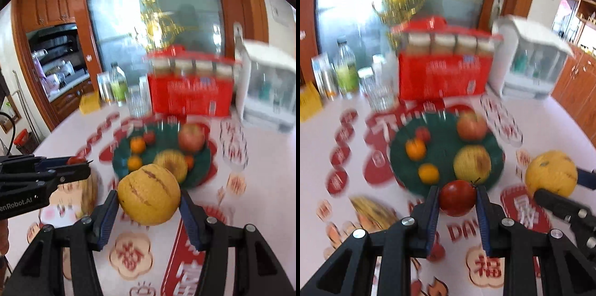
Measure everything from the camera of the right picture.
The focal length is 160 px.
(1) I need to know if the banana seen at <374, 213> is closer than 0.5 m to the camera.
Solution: Yep.
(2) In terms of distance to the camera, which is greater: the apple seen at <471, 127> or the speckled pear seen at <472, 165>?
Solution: apple
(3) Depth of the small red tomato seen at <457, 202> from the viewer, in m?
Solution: 0.107
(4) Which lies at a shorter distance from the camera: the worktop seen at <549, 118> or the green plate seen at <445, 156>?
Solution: green plate
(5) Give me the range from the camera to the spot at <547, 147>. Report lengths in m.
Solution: 0.425
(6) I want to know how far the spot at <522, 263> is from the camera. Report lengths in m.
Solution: 0.048
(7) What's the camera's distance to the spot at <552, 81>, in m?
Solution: 0.493
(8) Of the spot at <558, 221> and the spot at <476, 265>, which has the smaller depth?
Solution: spot at <476, 265>
